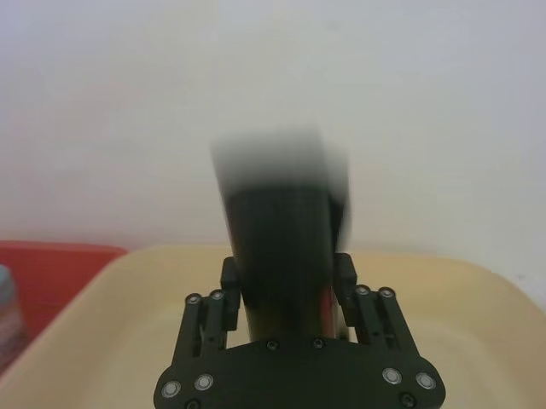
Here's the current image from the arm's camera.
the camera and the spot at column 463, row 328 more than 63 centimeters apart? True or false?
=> false
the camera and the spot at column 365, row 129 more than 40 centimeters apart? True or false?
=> false
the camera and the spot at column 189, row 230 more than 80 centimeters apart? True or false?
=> false
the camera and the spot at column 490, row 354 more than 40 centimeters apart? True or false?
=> false
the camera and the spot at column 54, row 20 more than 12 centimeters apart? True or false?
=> true
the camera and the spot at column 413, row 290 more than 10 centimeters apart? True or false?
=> true
